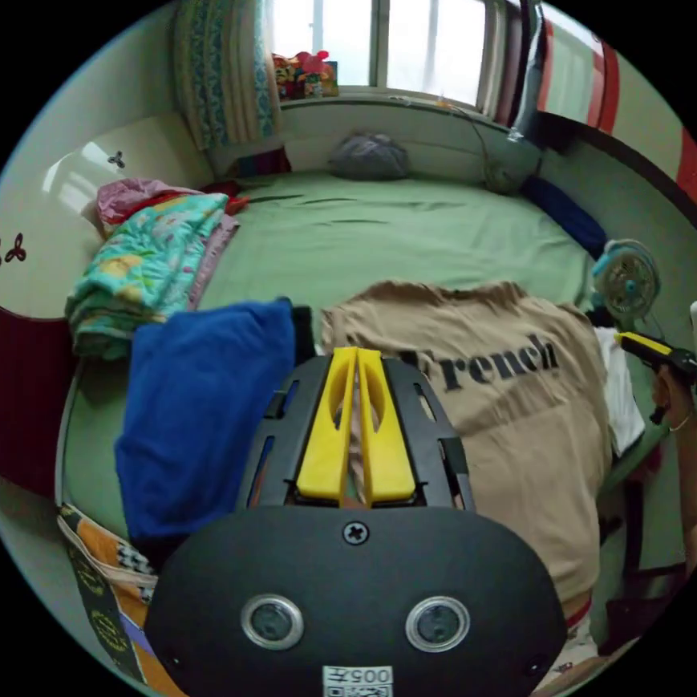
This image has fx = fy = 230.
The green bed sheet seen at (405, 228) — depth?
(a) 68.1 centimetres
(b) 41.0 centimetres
a
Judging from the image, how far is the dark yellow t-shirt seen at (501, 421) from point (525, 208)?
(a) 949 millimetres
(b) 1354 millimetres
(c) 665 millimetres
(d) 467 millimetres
b
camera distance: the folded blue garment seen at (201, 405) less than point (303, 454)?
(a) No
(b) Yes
a
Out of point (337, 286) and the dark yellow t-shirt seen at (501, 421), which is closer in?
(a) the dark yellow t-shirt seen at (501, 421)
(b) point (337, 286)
a
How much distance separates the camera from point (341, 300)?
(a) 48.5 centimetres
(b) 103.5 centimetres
a
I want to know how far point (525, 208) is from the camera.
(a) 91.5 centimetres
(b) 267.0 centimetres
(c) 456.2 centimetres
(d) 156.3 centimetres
a
